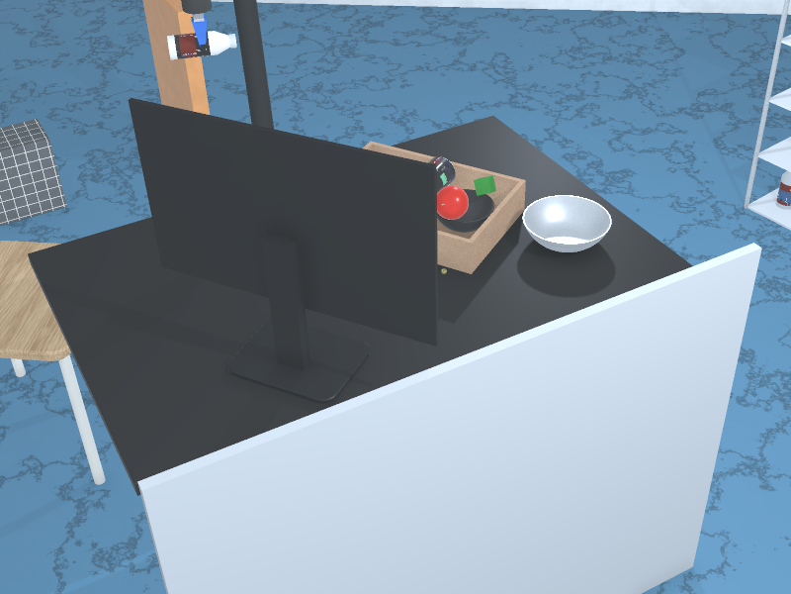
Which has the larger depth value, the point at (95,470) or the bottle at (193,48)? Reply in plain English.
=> In terms of distance to the camera, between the point at (95,470) and the bottle at (193,48) the larger belongs to the point at (95,470).
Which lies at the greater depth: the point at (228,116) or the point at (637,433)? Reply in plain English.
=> Between the point at (228,116) and the point at (637,433), the object deeper in the scene is the point at (228,116).
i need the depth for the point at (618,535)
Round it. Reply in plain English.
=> Judging by eye, the point at (618,535) is 7 ft from the camera.
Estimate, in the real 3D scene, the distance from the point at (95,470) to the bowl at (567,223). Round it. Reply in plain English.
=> Straight-line distance, the point at (95,470) to the bowl at (567,223): 4 ft.
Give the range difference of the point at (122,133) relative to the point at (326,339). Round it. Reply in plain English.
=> The point at (122,133) is more remote from the camera than the point at (326,339) by 8 ft.
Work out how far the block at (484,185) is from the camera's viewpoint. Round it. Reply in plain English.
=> The estimated depth of the block at (484,185) from the camera is 7 ft.
